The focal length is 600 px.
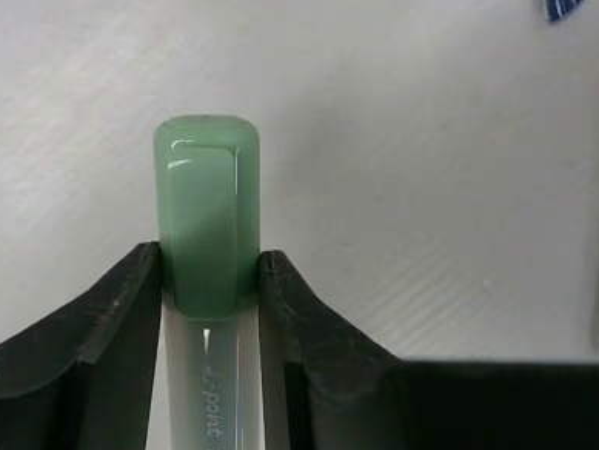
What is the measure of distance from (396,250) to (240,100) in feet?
0.235

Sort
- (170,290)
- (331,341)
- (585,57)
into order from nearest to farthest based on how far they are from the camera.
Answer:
(331,341), (170,290), (585,57)

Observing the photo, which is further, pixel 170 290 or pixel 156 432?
pixel 156 432

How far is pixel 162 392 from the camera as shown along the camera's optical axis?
0.224m

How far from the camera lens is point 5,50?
0.189 meters

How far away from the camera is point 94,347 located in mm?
82

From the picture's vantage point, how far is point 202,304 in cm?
13.8

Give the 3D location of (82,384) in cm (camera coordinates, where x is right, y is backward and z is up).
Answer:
(-2.5, -6.8, -1.8)

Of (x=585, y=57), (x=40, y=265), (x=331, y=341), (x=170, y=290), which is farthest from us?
(x=40, y=265)

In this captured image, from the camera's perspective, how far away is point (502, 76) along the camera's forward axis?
0.625 ft

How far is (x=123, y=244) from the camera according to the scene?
208 millimetres

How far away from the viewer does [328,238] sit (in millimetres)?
206

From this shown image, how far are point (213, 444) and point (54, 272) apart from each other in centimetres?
9.6

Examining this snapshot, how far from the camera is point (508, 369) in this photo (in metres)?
0.036

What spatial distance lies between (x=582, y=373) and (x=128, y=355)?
0.075 meters

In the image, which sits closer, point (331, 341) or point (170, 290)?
point (331, 341)

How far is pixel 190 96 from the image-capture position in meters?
0.193

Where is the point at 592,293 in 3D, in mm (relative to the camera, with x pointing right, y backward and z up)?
(95, -210, -22)

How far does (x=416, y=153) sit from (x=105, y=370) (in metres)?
0.141

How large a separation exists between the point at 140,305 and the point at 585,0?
0.159m

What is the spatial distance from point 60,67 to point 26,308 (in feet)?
0.297

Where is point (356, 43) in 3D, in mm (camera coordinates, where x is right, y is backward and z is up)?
(18, -188, 57)
